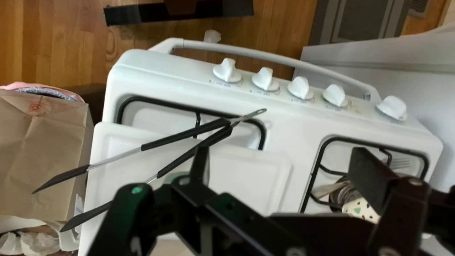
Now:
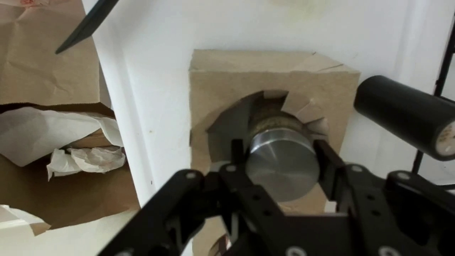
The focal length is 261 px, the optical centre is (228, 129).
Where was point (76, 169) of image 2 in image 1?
[19, 252]
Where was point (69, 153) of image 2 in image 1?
[18, 237]
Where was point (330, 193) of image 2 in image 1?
on the gripper
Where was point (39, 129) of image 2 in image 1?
[3, 216]
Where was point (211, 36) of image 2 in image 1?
hidden
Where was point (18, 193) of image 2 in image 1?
out of view
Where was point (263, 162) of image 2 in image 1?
out of view
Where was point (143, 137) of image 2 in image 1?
out of view
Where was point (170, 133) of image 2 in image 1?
out of view
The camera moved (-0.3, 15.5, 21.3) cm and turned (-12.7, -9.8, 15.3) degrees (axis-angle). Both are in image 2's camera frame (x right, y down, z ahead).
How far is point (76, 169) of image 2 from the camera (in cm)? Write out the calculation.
In image 1: (19, 252)
Lens distortion: small
Corrected for the turn = (19, 252) rotated by (12.7, 9.8, -15.3) degrees = (122, 215)
Parallax in x = 122 - 76 = 46 px
Pixels from centre = 122 - 228 = -106 px
Depth = (focal length × move right - pixels from centre × move ahead) / parallax = (261 × (-0.3) - (-106) × 21.3) / 46 = (-78.3 - (-2257.8)) / 46 = 2179.5 / 46 = 47.4 cm
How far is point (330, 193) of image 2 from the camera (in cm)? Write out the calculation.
In image 1: it moves with the camera, so can't triangulate
Depth ≈ 13.7 cm
